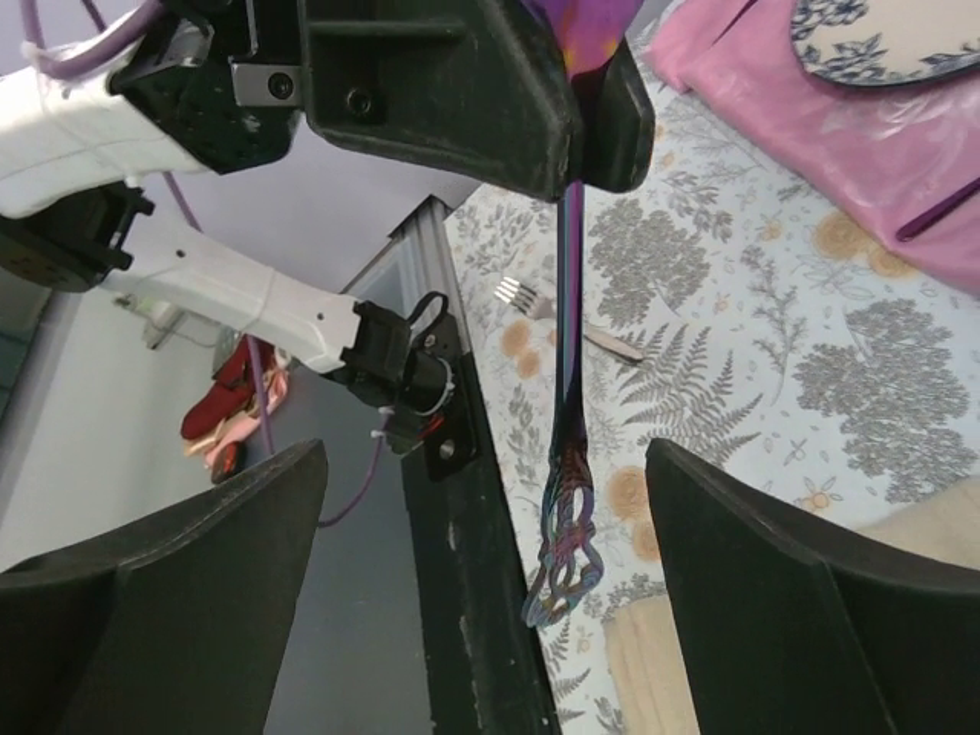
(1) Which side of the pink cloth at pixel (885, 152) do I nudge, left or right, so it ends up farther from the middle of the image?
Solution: left
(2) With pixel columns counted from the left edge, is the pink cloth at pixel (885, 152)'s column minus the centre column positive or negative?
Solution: positive
